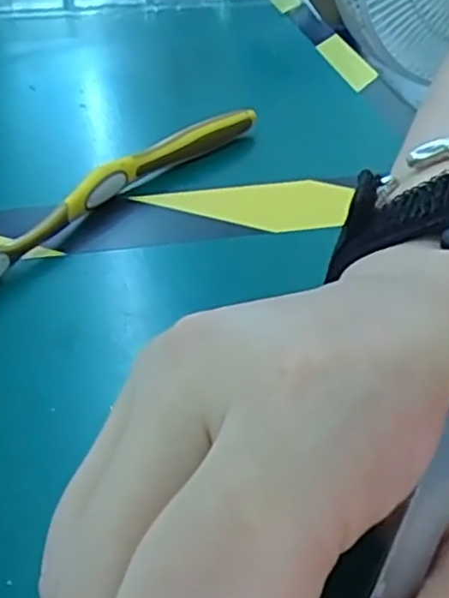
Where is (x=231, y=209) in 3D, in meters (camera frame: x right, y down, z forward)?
(0.003, -0.039, 0.304)

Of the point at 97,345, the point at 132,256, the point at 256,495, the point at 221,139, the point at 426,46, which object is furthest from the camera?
the point at 426,46

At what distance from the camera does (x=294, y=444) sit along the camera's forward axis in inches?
3.42

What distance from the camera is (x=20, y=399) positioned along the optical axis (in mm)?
198

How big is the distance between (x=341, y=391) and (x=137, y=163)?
0.221 m

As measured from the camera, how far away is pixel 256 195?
0.990 feet

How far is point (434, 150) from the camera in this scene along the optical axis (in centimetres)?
19.2

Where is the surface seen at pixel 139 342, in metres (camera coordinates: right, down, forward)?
(-0.027, 0.014, 0.218)

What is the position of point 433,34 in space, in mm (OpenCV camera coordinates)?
(209, -264, 712)

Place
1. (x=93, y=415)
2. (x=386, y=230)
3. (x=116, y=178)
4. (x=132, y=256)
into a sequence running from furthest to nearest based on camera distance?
(x=116, y=178) → (x=132, y=256) → (x=93, y=415) → (x=386, y=230)

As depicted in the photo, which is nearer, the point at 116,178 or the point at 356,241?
the point at 356,241

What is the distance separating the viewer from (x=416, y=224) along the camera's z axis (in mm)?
163

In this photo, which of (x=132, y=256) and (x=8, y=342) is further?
(x=132, y=256)

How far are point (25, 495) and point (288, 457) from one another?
10.7cm

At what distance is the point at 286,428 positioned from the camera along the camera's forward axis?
8.8cm

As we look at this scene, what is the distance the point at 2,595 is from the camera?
14.7 centimetres

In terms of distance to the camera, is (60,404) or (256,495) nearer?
(256,495)

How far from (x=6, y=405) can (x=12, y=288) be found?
62 mm

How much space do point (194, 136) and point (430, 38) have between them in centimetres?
49.5

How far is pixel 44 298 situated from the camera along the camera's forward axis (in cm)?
24.1

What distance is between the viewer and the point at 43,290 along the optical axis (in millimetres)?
244

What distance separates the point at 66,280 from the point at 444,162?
0.133m

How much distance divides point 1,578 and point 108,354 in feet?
0.259
